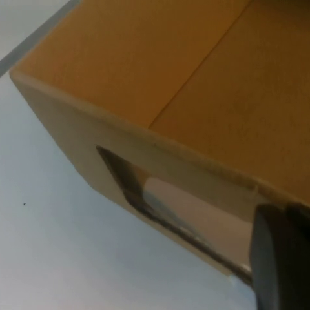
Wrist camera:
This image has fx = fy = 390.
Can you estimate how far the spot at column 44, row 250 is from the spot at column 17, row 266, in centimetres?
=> Around 2.9 centimetres.
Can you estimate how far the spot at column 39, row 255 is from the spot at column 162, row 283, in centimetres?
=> Around 12.5 centimetres.
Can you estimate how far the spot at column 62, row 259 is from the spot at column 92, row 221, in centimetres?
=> Around 5.0 centimetres.
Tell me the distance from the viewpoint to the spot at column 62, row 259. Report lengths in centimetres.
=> Approximately 37.7 centimetres.
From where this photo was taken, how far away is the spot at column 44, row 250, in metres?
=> It's about 0.384 metres away.
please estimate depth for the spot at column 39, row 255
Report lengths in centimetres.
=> Somewhere near 38.1 centimetres.
